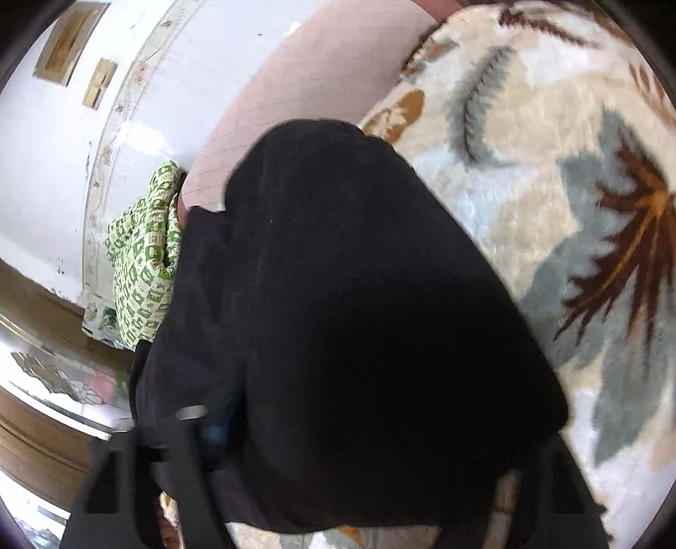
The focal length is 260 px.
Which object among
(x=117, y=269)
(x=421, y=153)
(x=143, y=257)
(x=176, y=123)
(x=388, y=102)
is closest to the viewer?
(x=421, y=153)

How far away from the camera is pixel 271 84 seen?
33.9cm

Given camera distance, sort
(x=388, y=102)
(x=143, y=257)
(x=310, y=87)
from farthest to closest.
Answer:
(x=143, y=257)
(x=310, y=87)
(x=388, y=102)

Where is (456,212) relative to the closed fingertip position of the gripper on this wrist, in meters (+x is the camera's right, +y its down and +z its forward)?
(0.073, -0.084, 0.011)

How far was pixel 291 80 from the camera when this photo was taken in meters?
0.329

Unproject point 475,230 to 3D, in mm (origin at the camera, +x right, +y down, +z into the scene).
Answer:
(78, -33, 125)

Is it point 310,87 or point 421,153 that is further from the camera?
point 310,87

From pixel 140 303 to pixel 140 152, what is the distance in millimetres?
480

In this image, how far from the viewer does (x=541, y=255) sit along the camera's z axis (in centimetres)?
9.1

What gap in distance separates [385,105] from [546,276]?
32.4 centimetres

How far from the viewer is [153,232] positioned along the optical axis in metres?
0.473

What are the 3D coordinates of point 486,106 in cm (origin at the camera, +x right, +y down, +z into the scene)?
(12.3, -14.9, 14.3)

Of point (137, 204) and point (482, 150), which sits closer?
point (482, 150)

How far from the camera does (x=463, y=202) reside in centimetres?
13.9

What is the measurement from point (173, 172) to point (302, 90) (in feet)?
1.561

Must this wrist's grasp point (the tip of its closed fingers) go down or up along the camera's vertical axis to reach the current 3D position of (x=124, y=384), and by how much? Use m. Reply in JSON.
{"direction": "down", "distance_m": 0.401}

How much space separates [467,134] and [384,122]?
0.146 metres

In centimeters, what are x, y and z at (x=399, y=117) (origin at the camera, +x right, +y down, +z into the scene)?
(7.4, -19.8, 24.2)

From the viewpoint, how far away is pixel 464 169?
14.5 cm

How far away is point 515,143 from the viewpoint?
116mm

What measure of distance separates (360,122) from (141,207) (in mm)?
695

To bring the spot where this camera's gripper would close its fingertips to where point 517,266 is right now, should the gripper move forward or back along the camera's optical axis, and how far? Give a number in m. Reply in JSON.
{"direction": "back", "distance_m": 0.029}

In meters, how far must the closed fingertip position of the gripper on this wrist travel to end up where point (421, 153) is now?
0.179

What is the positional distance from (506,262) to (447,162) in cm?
9.8

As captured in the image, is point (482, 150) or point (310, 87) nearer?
point (482, 150)

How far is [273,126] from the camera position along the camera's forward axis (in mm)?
371

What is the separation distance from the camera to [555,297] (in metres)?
0.081
